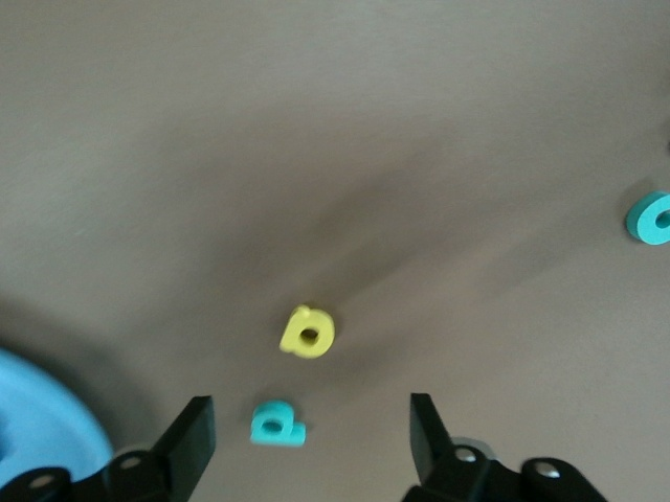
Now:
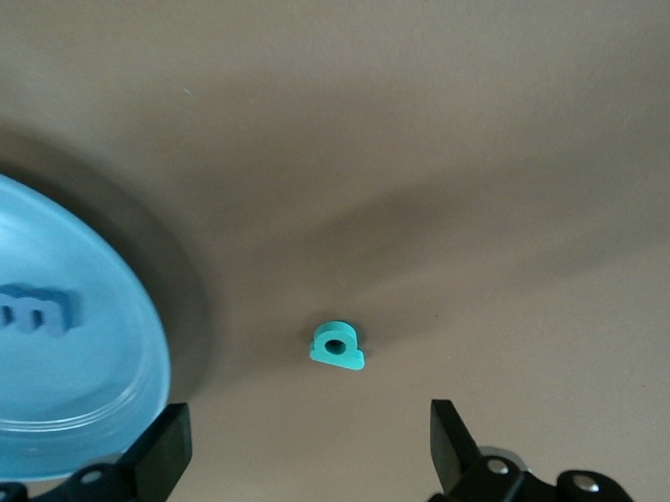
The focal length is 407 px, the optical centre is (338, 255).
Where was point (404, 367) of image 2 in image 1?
[348, 433]
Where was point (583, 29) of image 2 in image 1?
[414, 118]
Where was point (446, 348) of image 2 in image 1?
[383, 410]
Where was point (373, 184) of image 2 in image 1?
[266, 279]
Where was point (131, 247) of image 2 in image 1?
[67, 366]
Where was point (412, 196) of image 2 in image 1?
[306, 282]
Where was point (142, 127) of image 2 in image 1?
[52, 266]
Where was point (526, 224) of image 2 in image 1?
[421, 288]
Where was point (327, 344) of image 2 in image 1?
[266, 424]
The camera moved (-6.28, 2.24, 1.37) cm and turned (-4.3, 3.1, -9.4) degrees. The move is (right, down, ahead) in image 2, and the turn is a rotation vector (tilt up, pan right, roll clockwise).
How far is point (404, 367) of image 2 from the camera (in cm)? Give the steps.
Same point in image 1: (348, 433)
Lens distortion: small
Corrected for the turn = (348, 433) rotated by (4.3, -3.1, 9.4) degrees = (300, 396)
Shift in x = 300 - 404 = -104 px
Pixels from centre = 300 - 338 = -38 px
Depth = (focal length * move right - pixels from centre * move ahead) / shift = (407 * (-6.28) - (-38) * 1.37) / (-104) = (-2555.96 - (-52.06)) / (-104) = -2503.9 / (-104) = 24.1 cm
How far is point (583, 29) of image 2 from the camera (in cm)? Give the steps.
Same point in image 1: (414, 118)
Lens distortion: small
Corrected for the turn = (414, 118) rotated by (4.3, -3.1, 9.4) degrees = (417, 98)
Shift in x = 417 - 583 = -166 px
Pixels from centre = 417 - 338 = 79 px
Depth = (focal length * move right - pixels from centre * move ahead) / shift = (407 * (-6.28) - 79 * 1.37) / (-166) = (-2555.96 - 108.23) / (-166) = -2664.19 / (-166) = 16.0 cm
